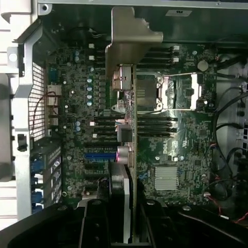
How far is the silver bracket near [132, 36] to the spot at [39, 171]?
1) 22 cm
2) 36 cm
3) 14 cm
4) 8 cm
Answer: 1) 22 cm
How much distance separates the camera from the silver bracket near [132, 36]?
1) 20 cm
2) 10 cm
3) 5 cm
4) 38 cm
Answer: 2) 10 cm
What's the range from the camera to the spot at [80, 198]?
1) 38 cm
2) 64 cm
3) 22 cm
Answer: 1) 38 cm
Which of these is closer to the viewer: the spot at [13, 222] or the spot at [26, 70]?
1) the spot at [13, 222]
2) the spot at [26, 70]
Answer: 2) the spot at [26, 70]
